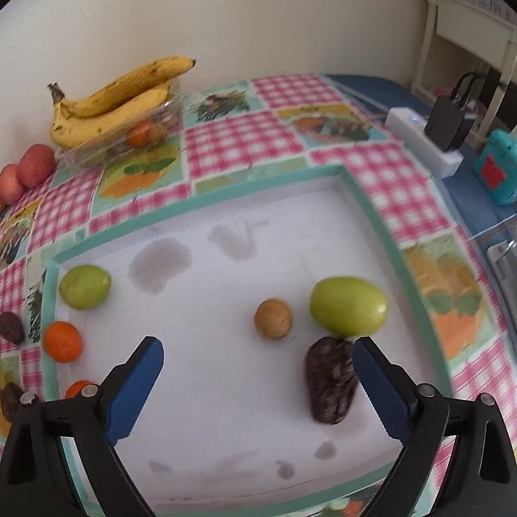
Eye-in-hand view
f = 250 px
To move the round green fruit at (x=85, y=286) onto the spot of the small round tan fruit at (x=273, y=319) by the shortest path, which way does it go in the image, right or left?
right
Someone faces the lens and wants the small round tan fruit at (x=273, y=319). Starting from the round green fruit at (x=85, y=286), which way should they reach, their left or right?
left
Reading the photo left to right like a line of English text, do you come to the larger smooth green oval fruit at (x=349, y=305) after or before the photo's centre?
after
